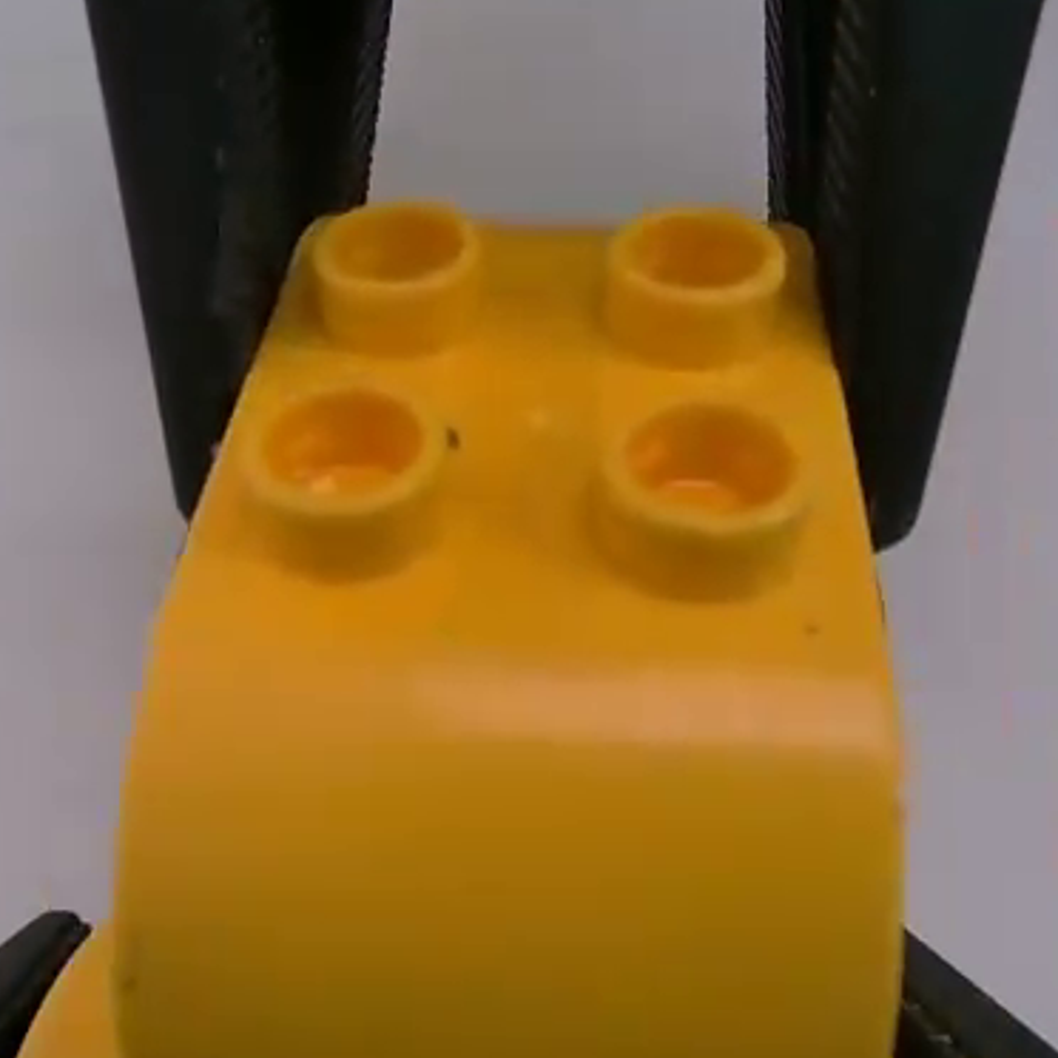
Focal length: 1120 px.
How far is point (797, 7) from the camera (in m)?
0.085
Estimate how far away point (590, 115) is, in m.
0.183
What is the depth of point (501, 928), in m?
0.045
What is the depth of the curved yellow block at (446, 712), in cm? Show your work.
Real size ≈ 3.2 cm
Opposite edges: (140, 712), (897, 712)
Size in the image = 897 - 140 = 757 px
Distance = focal length · real size / size in the image = 1120 · 3.2 / 757 = 4.7 cm
